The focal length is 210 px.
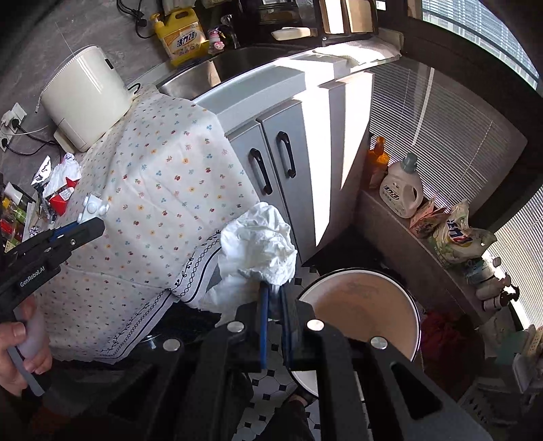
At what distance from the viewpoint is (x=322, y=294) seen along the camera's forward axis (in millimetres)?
379

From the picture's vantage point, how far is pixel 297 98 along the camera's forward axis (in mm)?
311

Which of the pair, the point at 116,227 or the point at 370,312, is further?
the point at 370,312

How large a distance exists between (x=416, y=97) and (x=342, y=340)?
66.1 cm

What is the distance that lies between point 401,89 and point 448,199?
0.394 metres

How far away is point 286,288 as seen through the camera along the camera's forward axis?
0.337 ft

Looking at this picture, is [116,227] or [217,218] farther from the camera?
[217,218]

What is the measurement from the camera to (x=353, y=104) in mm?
386

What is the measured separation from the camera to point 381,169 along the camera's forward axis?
0.640m

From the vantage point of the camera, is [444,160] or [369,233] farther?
[369,233]

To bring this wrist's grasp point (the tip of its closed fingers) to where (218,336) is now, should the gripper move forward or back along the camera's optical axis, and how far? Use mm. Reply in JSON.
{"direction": "back", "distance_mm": 62}

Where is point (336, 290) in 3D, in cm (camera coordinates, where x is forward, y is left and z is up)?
(39.8, -13.1, -11.7)

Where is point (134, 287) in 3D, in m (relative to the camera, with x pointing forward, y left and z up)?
(0.309, 0.248, -0.099)

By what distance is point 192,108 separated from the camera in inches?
9.67

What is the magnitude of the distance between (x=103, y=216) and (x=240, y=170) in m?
0.214

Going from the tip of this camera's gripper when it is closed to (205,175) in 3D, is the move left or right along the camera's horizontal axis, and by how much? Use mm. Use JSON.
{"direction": "left", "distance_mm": 96}

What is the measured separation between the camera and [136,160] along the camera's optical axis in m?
0.229

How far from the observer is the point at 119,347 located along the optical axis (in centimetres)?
39.2

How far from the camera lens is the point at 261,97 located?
0.827ft

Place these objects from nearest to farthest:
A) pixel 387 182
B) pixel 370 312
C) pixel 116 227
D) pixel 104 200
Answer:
pixel 104 200, pixel 116 227, pixel 370 312, pixel 387 182

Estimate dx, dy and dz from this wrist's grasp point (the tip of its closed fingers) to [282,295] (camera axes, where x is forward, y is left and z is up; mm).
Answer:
(-32, -4, 6)

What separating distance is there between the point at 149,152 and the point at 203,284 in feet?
0.981

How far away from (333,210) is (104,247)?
0.700m

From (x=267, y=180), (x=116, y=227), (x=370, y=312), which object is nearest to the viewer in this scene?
(x=116, y=227)

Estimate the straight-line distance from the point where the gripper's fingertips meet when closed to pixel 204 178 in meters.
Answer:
0.216

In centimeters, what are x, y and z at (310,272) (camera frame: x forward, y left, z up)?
(105.0, -19.9, -20.5)

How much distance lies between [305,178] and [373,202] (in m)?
0.399
